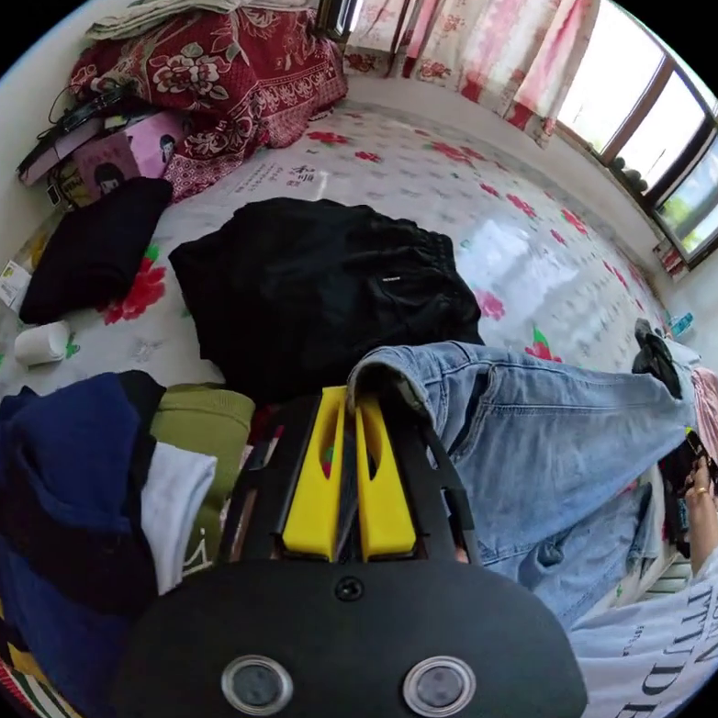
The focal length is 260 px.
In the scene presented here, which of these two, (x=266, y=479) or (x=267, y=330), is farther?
(x=267, y=330)

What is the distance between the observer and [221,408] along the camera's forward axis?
0.194 metres

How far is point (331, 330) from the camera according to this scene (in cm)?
25.5

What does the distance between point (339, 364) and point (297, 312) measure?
6.6 cm

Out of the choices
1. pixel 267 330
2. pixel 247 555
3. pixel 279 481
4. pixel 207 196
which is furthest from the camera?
pixel 207 196

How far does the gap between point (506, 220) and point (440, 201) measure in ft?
0.753

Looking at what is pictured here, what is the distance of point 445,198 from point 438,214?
0.353ft

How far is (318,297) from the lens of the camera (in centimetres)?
25.7

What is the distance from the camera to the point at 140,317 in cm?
29.7

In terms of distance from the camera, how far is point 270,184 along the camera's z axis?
0.481m

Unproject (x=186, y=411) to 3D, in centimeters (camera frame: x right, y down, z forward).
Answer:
(-14.1, 4.0, 17.9)

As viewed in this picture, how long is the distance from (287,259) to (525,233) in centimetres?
73.0

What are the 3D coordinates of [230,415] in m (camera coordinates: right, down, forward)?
(-0.107, 0.045, 0.195)

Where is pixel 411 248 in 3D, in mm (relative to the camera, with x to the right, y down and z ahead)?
(67, -143, 314)

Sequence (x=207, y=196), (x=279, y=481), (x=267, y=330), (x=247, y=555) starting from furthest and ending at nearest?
(x=207, y=196), (x=267, y=330), (x=279, y=481), (x=247, y=555)

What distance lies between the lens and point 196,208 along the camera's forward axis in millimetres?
415

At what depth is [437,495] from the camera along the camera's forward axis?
69 millimetres

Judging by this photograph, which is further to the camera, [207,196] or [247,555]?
[207,196]

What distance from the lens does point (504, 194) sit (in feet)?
2.423

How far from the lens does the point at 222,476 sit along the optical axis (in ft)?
0.525

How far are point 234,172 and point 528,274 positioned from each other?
74.1cm

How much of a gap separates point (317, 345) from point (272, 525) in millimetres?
201

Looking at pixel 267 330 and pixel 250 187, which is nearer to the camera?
pixel 267 330
